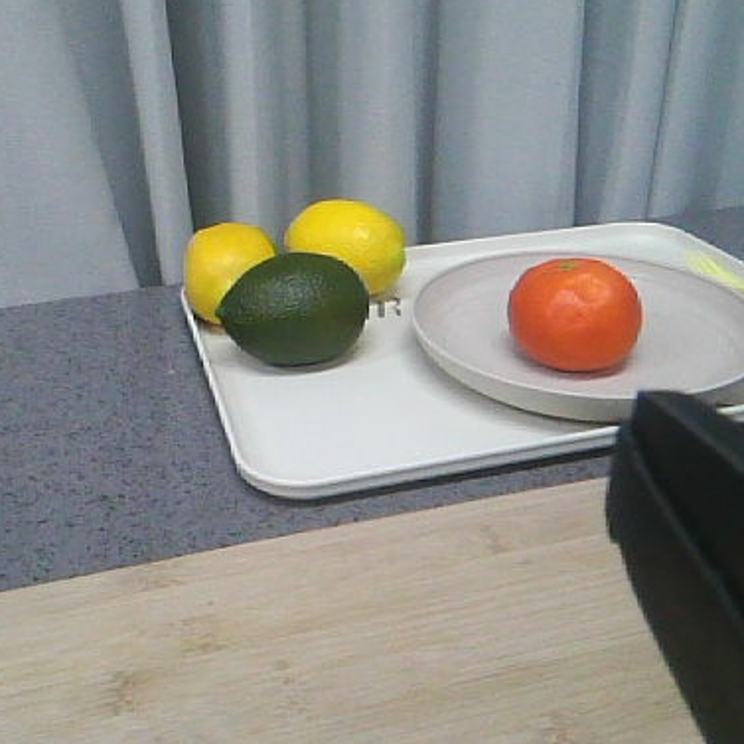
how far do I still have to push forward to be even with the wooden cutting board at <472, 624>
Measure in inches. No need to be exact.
Roughly 7 inches ahead of the tips.
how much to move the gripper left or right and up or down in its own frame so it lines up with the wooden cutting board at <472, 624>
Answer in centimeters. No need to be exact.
Move 7 centimeters to the right and 18 centimeters down.
